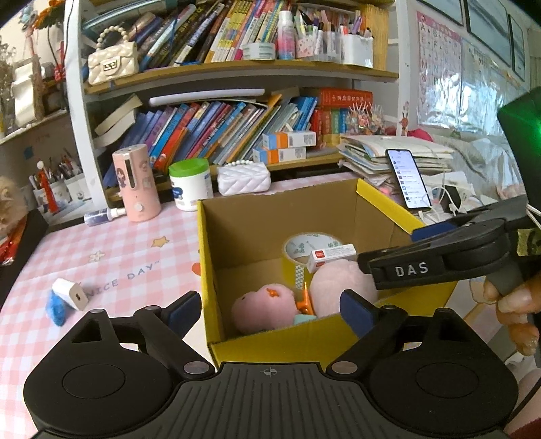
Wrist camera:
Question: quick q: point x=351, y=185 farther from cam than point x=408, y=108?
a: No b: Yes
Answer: a

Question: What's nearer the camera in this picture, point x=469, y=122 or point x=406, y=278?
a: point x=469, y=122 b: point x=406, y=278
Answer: b

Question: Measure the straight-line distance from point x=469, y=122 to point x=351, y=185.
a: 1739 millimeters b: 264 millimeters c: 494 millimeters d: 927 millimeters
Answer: a

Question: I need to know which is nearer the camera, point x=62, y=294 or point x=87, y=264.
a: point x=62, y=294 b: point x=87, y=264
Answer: a

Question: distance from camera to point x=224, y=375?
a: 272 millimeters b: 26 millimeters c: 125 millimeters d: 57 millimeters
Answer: d

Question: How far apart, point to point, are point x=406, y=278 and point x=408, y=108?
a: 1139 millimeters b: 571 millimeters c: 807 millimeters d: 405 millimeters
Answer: c

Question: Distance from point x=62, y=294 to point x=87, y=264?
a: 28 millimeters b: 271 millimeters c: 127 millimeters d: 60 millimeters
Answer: c

